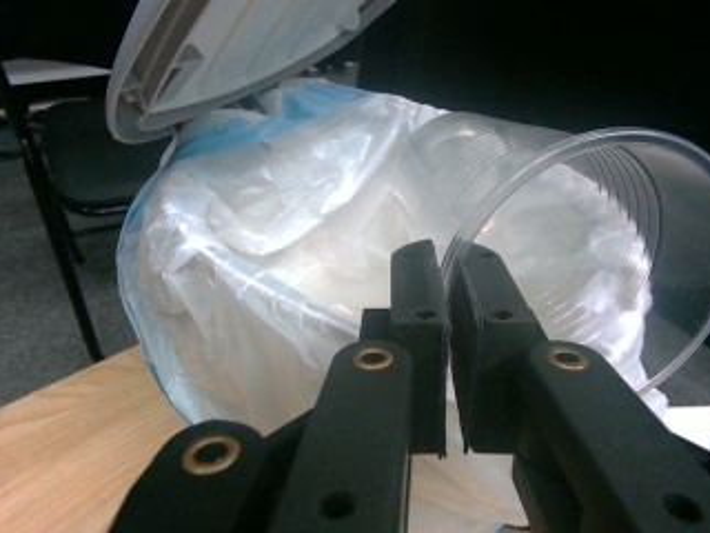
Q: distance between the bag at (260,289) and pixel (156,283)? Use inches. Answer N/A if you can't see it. The distance is about 2.3 inches.
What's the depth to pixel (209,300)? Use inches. 7.1 inches or so.
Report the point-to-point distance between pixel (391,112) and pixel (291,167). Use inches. Around 3.0 inches.
